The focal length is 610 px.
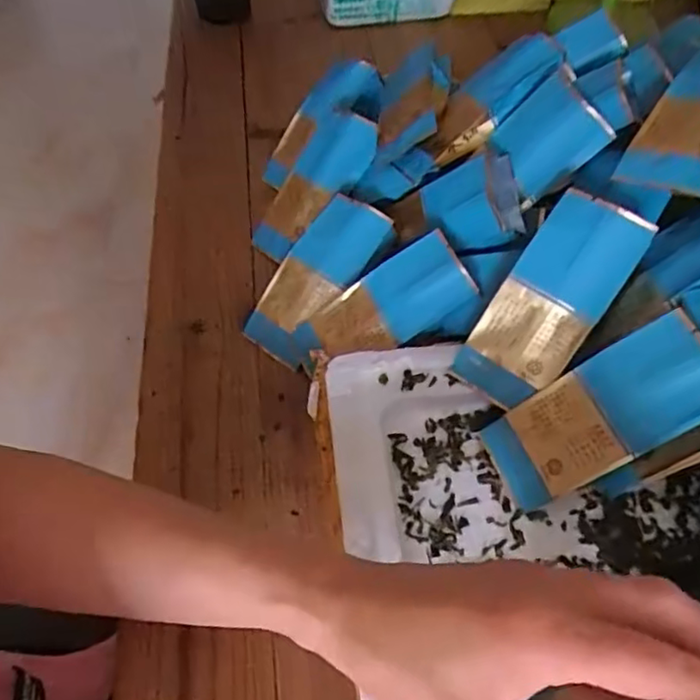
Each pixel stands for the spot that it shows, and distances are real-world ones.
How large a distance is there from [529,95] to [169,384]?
31.2 centimetres

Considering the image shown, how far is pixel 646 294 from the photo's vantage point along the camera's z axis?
35.4cm

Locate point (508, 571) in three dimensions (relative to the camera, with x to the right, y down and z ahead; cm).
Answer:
(6.2, 8.7, 24.2)

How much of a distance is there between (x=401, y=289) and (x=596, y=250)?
4.61 inches

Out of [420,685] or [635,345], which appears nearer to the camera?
[420,685]

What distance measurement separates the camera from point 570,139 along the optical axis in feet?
1.275

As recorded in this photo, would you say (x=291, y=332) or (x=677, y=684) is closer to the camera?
(x=677, y=684)

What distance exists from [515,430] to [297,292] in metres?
0.176

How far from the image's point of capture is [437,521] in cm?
34.6

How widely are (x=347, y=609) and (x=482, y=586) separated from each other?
0.171 feet

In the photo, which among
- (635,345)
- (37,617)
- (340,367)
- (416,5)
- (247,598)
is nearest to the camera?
(247,598)

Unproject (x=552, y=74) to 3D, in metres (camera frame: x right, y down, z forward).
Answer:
(0.130, -0.178, 0.402)

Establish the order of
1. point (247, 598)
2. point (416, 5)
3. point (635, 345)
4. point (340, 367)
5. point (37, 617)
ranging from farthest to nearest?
point (416, 5) > point (37, 617) > point (340, 367) > point (635, 345) > point (247, 598)

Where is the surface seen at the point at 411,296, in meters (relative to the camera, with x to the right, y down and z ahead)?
(0.040, -0.035, 0.400)

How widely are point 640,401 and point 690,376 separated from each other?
0.027 metres

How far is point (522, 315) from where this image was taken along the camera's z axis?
363 mm

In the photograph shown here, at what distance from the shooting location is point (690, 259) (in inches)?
13.52

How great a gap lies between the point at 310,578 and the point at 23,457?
0.532 ft

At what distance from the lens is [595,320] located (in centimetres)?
36.0

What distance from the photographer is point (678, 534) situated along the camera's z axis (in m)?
0.349

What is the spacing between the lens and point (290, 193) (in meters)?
0.486

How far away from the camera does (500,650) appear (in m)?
0.211

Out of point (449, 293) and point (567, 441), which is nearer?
point (567, 441)
